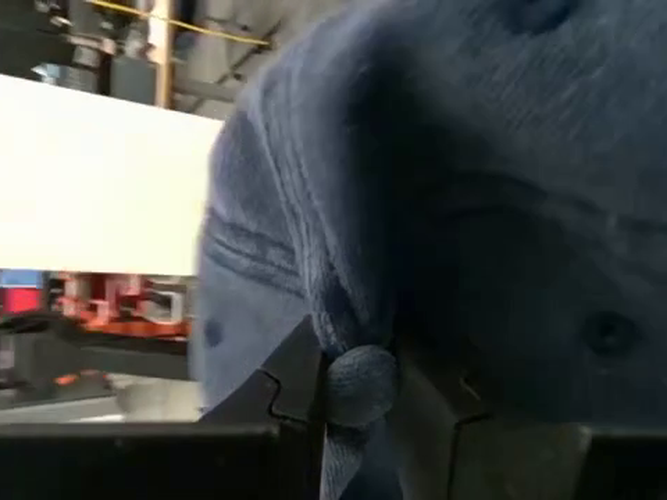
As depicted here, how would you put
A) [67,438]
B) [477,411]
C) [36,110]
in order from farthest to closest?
[36,110] > [477,411] > [67,438]

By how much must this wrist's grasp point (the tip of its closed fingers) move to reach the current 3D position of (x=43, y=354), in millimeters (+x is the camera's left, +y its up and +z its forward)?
(354, -108, 407)

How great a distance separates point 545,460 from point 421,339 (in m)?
0.05

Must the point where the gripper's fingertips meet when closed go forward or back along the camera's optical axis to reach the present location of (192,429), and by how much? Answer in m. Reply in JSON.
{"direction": "back", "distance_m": 0.075}

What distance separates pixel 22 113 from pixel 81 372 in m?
0.35

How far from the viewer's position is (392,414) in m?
0.09

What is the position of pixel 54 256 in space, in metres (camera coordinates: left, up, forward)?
(0.228, -0.005, 0.352)

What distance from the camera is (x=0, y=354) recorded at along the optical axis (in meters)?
0.50

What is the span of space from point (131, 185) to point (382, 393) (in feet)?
1.08

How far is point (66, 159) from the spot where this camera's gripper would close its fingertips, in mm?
302

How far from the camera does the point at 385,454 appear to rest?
93mm

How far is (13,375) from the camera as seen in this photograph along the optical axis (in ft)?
1.67

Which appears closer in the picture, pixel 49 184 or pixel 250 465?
pixel 250 465

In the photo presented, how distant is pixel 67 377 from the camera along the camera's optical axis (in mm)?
532

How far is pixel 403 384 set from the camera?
3.15 inches

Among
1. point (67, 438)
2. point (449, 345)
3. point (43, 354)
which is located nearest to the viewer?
point (67, 438)

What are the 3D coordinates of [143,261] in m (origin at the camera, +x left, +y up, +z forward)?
(0.173, -0.011, 0.398)

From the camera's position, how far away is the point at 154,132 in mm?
364

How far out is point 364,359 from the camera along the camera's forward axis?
0.08 m

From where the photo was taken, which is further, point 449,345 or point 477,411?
point 449,345

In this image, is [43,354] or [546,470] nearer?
[546,470]

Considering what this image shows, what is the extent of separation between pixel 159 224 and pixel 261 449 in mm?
374

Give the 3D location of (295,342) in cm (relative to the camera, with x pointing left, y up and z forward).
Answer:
(0.7, -1.8, 8.5)

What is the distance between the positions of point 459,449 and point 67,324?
1.991ft

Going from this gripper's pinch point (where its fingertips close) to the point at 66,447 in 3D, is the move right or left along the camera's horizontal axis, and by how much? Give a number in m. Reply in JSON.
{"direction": "left", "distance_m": 0.024}

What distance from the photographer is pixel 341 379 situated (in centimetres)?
7.8

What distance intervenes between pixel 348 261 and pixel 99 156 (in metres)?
0.32
